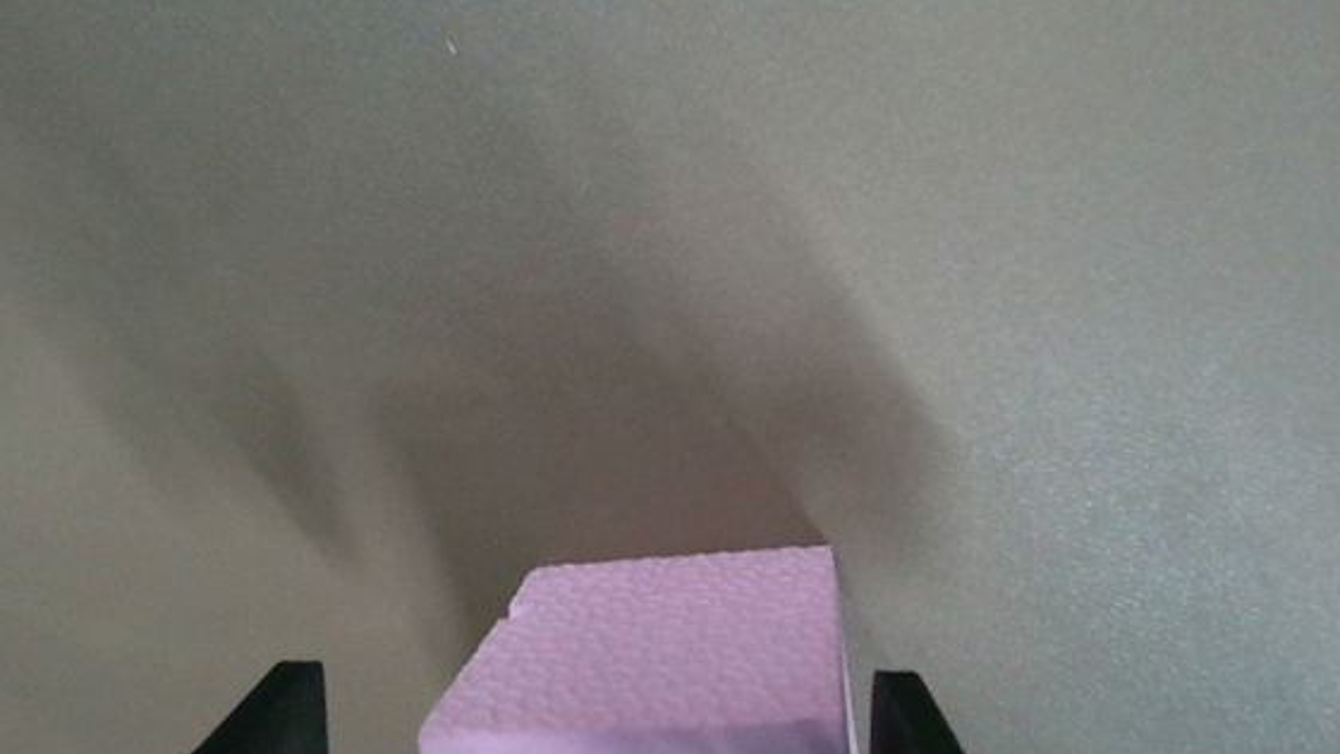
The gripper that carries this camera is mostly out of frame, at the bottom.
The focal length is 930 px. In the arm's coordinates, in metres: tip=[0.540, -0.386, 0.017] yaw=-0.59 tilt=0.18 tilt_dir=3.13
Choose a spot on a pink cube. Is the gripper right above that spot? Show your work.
Pink cube: at (649, 740)
Where the gripper would land: (600, 717)
Offset right in the picture ≈ 0.015 m
Offset up in the picture ≈ 0.019 m (as if seen from straight overhead; perspective puts the point's pixel below the landing spot)
Picture right, in the arm's axes = (cos(yaw), sin(yaw)) = (cos(-0.59), sin(-0.59)) = (0.831, -0.556)
Picture up, in the arm's axes = (-sin(yaw), cos(yaw)) = (0.556, 0.831)
Move = offset right × picture right + offset up × picture up = 0.015 × (0.831, -0.556) + 0.019 × (0.556, 0.831) = (0.023, 0.007) m
Goal = tip + move = (0.540, -0.386) + (0.023, 0.007) = (0.563, -0.379) m
Distance to move = √(0.023² + 0.007²) = 0.024 m
Lined up (within 0.02 m)? 0.024 ≥ 0.02, so no
